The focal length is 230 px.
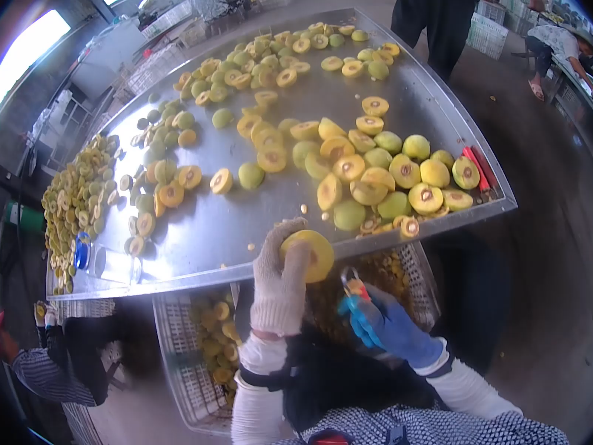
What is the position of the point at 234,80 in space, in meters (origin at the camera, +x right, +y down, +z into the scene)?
(-0.215, -0.481, 0.644)

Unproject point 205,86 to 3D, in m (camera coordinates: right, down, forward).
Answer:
(-0.352, -0.519, 0.706)

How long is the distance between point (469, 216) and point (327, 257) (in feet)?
0.851

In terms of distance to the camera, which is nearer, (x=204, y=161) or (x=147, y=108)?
(x=204, y=161)

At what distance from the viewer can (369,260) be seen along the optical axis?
67.2 cm

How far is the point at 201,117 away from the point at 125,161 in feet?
2.542

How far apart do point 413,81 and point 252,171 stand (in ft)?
1.722

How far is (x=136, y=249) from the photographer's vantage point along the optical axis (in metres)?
0.526

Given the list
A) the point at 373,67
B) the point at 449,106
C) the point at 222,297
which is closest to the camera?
the point at 449,106

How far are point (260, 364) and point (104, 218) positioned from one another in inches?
35.21

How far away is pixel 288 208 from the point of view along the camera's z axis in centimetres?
46.0

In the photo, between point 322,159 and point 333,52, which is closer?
point 322,159

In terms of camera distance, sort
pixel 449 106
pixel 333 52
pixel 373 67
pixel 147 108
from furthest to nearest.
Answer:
1. pixel 147 108
2. pixel 333 52
3. pixel 373 67
4. pixel 449 106

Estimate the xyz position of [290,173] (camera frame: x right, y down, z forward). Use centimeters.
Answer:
(-1.3, -10.7, 49.1)

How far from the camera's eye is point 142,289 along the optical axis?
451 mm

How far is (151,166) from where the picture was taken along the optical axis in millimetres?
576

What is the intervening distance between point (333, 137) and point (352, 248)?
8.69 inches

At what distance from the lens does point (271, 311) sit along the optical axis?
27.3 cm

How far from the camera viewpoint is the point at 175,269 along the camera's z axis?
0.493 meters

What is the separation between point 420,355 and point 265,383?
0.733 feet

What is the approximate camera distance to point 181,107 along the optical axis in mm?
738

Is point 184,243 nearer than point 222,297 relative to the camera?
Yes

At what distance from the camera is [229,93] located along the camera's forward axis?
25.52 inches
